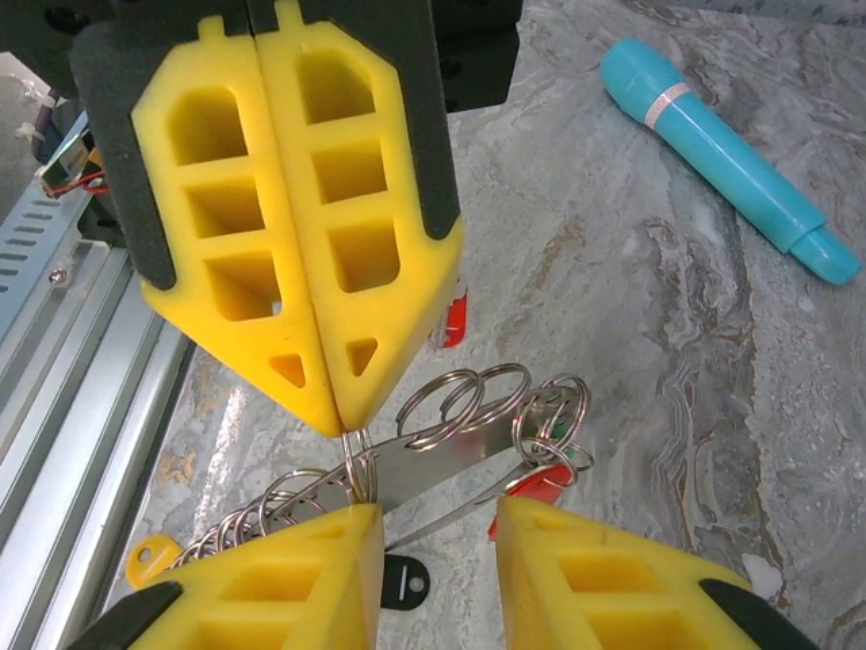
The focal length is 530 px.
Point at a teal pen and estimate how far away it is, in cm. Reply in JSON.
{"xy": [642, 80], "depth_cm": 38.9}
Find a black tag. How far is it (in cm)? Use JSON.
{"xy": [407, 578], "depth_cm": 23.3}
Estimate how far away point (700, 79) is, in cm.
45.8
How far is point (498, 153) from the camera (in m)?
0.386
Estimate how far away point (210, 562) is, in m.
0.070
